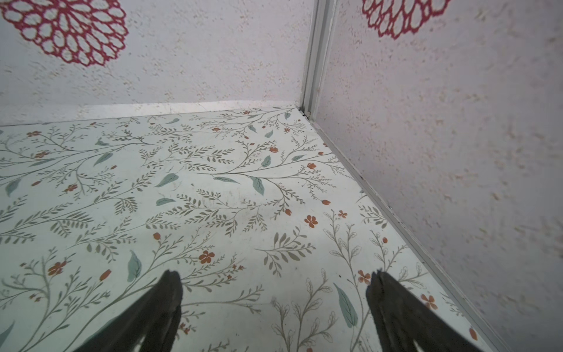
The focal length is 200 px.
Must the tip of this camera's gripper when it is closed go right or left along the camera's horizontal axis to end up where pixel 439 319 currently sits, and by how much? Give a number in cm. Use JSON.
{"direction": "right", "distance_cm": 5.4}

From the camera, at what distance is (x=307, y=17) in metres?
0.440

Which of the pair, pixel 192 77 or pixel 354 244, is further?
pixel 192 77

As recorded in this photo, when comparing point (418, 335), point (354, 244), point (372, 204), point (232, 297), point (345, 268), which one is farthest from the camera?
point (372, 204)

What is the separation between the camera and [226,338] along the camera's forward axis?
162mm

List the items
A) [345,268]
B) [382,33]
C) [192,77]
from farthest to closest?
1. [192,77]
2. [382,33]
3. [345,268]

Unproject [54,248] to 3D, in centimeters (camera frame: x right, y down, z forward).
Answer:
(-23.3, 7.5, 20.3)

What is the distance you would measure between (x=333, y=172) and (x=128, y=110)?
17.73 inches

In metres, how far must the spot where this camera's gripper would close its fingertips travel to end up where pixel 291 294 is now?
0.114

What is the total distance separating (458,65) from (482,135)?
0.081 meters

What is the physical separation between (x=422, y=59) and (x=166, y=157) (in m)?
0.398

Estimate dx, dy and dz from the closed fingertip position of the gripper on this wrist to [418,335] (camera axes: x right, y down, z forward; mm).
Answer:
(48, 2, -27)

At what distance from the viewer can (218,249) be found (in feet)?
0.708

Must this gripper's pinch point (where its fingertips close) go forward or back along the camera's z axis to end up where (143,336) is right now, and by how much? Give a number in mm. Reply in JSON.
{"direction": "back", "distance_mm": 19}

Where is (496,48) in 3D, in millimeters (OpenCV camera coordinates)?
(217, -115, 197)

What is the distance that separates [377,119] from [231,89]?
335 mm

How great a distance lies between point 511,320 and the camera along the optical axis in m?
0.208

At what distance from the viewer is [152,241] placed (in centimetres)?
21.7

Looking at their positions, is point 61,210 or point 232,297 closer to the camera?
point 232,297

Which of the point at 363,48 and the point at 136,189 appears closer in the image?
the point at 136,189

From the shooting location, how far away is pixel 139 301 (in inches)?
2.81

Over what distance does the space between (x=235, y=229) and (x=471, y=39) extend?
1.083ft

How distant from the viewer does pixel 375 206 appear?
0.277 meters

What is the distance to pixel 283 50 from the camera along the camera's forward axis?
46.4cm

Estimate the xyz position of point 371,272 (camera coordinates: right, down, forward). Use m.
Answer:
(0.098, 0.102, 0.211)

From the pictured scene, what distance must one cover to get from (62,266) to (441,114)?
1.476 feet

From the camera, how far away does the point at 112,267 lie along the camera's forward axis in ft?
0.637
